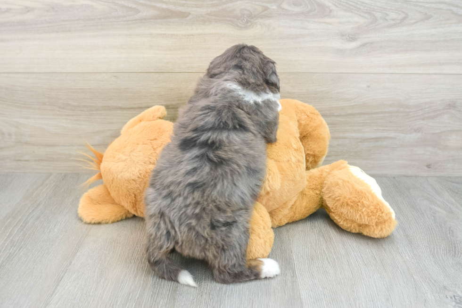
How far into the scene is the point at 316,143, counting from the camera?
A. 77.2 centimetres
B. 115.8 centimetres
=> A
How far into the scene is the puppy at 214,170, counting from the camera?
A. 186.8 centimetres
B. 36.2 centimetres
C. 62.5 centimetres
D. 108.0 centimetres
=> C
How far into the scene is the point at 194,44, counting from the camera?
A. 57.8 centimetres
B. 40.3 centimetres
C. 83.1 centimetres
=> C
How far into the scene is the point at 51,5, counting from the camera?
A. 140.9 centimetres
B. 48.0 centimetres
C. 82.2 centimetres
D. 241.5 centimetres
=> C
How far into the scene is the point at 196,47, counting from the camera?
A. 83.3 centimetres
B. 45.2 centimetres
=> A
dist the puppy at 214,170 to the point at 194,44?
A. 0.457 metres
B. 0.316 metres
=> B
